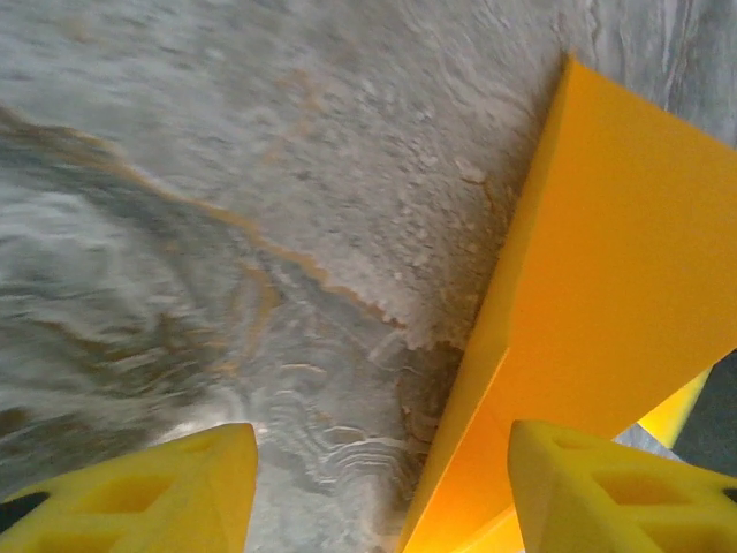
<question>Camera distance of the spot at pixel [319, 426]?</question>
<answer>124 mm</answer>
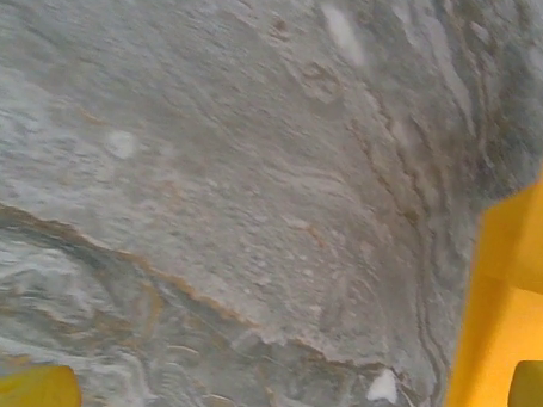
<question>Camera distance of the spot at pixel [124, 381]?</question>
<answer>180 mm</answer>
